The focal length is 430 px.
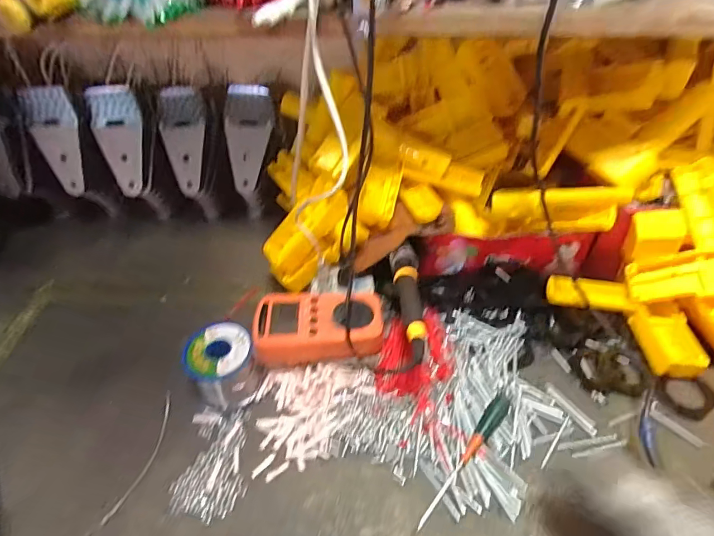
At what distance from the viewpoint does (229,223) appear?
0.699 m

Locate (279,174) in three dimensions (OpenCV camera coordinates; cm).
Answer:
(-10.0, -12.0, 55.5)

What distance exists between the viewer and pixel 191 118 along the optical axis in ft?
1.934

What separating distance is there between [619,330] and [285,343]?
1.227 feet

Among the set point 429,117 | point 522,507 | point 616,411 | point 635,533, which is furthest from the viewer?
point 429,117

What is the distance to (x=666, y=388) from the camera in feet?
1.486

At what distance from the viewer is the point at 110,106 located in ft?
1.843

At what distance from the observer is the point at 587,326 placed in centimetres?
48.6

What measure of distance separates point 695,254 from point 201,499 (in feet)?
1.824

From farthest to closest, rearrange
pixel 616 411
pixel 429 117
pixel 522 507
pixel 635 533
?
1. pixel 429 117
2. pixel 616 411
3. pixel 522 507
4. pixel 635 533

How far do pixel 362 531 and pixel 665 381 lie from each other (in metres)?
0.349

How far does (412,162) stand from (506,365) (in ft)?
0.837

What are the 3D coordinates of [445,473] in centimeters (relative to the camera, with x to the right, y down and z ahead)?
(7.9, 18.3, 38.6)

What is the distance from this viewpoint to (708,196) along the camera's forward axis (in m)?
0.469

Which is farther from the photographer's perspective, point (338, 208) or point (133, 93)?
point (133, 93)

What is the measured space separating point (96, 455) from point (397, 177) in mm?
425

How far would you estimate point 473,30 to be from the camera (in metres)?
0.369

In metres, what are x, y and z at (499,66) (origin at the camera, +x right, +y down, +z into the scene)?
(0.177, -0.251, 0.538)

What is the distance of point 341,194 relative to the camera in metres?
0.482

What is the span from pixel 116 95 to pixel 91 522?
48.6cm

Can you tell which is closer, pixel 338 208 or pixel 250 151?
pixel 338 208

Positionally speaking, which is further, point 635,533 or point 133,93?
point 133,93

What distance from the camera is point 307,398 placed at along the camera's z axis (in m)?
0.435
